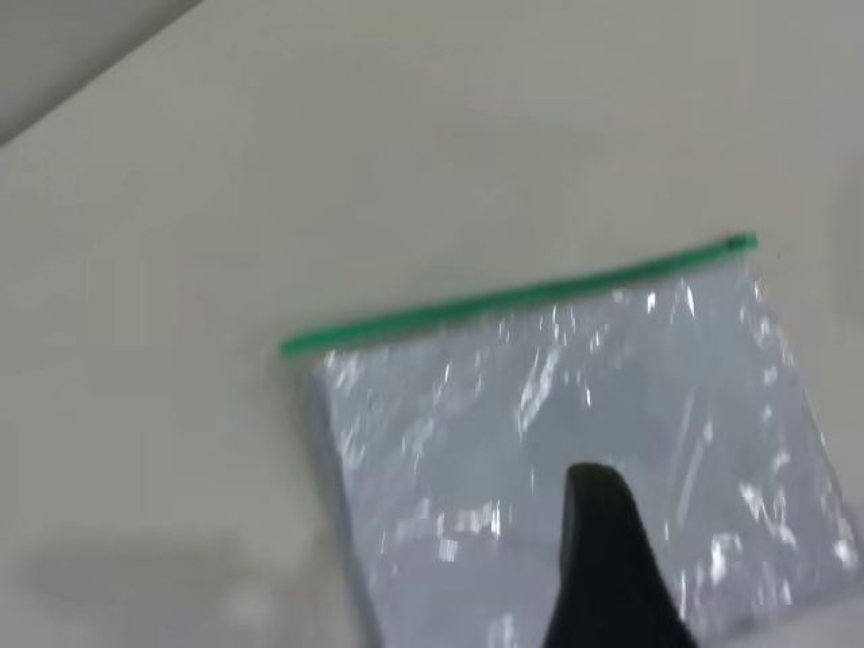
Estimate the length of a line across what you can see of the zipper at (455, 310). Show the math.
Physical span ≈ 27.7 cm
Edges: (281, 350), (757, 243)
Span in pixels = √((757 − 281)² + (350 − 243)²) = 488 px
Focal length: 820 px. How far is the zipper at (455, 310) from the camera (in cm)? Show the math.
Distance from the camera = focal length × physical span / span in pixels = 820 × 27.7 / 488 = 46.5 cm
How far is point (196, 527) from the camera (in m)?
0.417
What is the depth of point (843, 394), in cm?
47.0
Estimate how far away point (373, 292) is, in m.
0.459
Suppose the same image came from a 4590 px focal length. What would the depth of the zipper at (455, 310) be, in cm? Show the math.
Distance from the camera = focal length × physical span / span in pixels = 4590 × 27.7 / 488 = 260.5 cm
